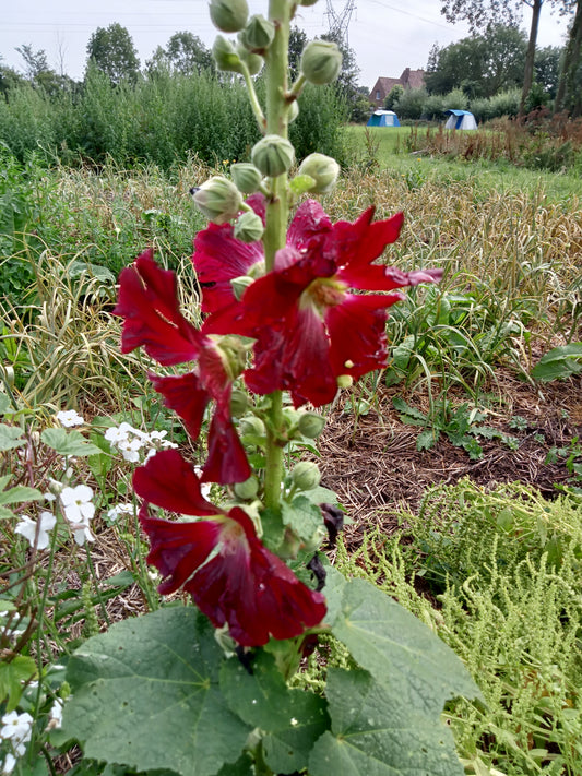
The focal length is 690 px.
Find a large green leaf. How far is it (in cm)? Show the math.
Location: (400, 648)
Endpoints: (342, 598), (478, 696)
Size in the image = √((478 - 342)² + (696 - 598)²) = 168 px
Real size ≈ 9.8 cm
Distance from the camera = focal length · real size / size in the image = 690 · 9.8 / 168 = 40.3 cm
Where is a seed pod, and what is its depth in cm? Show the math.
Location: (218, 199)
Endpoints: (201, 186), (237, 214)
Size in the image = √((237 - 201)² + (214 - 186)²) = 46 px
Real size ≈ 2.3 cm
Distance from the camera = focal length · real size / size in the image = 690 · 2.3 / 46 = 34.5 cm
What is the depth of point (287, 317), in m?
0.323
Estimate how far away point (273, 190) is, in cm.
34.5
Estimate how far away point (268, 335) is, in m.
0.323
